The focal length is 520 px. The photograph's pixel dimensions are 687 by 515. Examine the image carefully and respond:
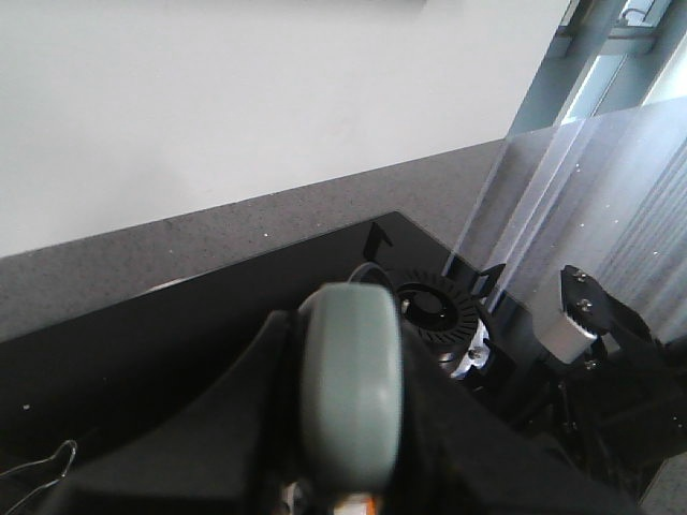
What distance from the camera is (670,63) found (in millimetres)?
2299

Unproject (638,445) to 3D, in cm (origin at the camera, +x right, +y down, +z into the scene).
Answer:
(16.3, 11.7, 29.4)

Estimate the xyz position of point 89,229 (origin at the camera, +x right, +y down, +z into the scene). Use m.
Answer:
(-0.264, -0.005, 0.549)

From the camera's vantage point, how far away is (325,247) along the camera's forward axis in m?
0.642

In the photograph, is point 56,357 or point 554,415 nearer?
point 554,415

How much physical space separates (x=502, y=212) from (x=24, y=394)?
0.672 m

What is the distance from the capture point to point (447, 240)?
0.727 metres

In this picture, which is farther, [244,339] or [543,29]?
[543,29]

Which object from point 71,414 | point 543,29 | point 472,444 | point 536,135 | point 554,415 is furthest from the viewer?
point 536,135

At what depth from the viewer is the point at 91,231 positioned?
553mm

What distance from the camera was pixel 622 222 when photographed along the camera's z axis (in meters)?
0.909

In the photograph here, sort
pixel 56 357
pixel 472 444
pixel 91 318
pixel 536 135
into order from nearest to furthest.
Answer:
pixel 472 444 < pixel 56 357 < pixel 91 318 < pixel 536 135

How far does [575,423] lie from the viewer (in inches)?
12.04

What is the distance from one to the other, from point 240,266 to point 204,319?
8.9 cm

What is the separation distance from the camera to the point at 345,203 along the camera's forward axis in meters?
0.739

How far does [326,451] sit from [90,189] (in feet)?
1.665

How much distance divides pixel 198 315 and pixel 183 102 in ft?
0.693

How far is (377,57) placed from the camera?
67.5 cm

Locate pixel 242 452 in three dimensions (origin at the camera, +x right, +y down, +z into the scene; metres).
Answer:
(-0.012, 0.026, 0.063)

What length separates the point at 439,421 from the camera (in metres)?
0.074

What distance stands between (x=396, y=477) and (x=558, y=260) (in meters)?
0.740

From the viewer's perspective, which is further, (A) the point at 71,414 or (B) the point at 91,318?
(B) the point at 91,318

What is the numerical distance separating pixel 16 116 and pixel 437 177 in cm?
61.8
